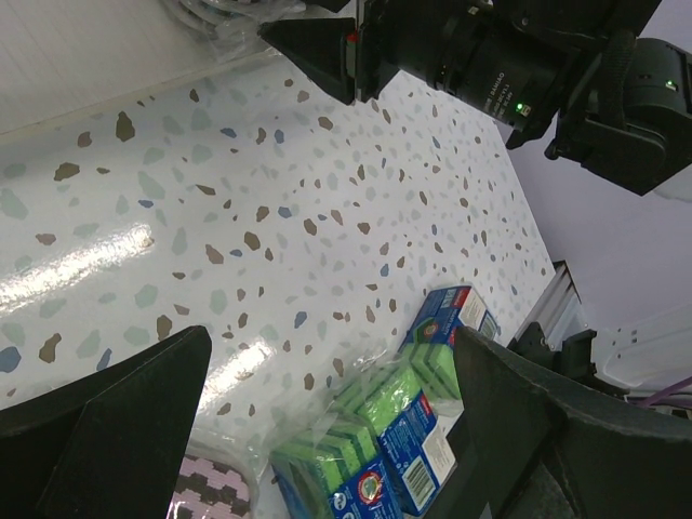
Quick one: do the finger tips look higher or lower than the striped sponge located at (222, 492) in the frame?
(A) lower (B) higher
B

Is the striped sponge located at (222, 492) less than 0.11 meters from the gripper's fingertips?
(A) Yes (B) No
B

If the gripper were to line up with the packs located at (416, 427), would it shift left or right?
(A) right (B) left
A

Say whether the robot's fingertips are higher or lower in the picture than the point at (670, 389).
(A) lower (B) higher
B

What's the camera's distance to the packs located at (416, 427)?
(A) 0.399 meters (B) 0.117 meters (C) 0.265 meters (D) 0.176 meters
A

